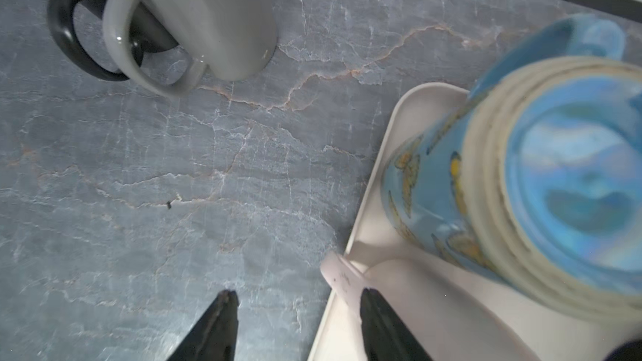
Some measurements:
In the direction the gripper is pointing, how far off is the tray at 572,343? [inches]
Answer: Close to 1.4 inches.
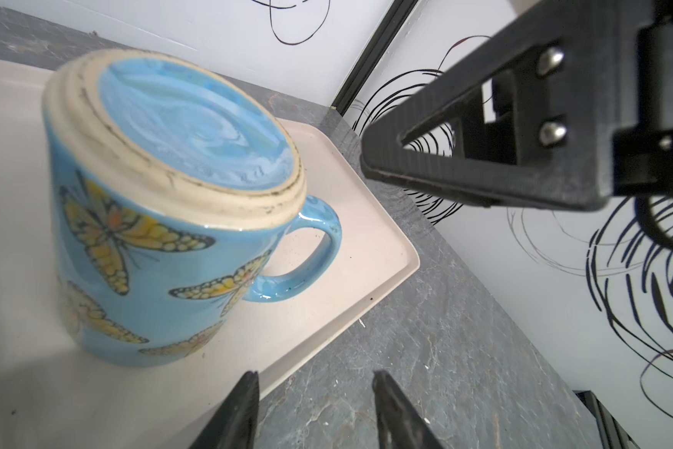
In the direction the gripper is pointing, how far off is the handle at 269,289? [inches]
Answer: Close to 2.3 inches.
